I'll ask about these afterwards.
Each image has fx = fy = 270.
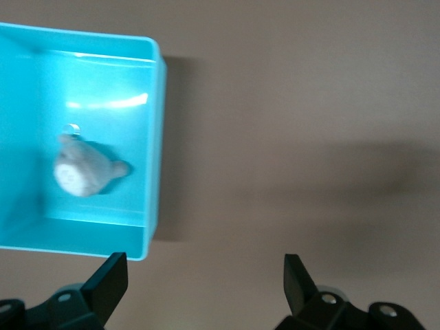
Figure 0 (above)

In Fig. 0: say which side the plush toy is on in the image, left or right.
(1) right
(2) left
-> (2) left
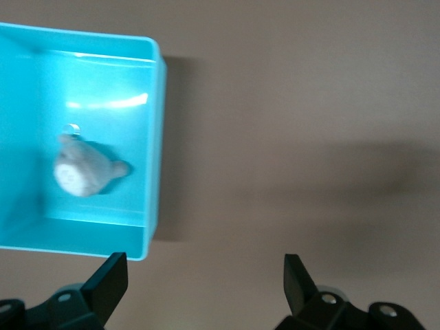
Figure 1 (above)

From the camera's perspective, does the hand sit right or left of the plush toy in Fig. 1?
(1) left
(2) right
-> (2) right
